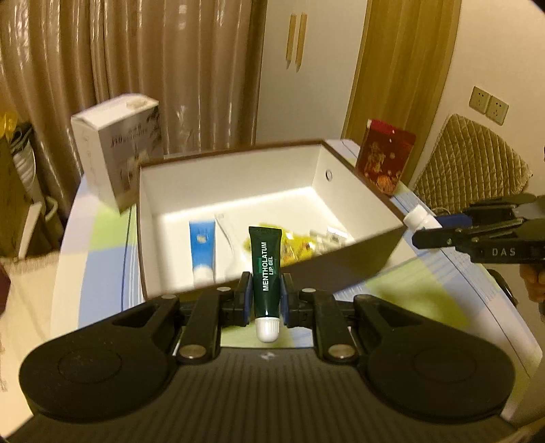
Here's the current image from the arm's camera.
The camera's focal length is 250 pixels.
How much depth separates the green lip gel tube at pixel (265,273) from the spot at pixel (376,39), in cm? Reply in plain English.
The spot at pixel (376,39) is 42.9 cm farther back.
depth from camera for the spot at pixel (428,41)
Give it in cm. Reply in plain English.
Close to 60.0 cm.
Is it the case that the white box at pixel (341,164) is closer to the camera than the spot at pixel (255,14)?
Yes.
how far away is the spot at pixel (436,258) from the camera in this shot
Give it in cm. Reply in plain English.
Maybe 42.2 cm.
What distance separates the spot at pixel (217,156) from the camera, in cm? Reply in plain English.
Maybe 40.7 cm.
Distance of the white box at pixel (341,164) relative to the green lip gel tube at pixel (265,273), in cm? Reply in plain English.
I'd say 35.5 cm.
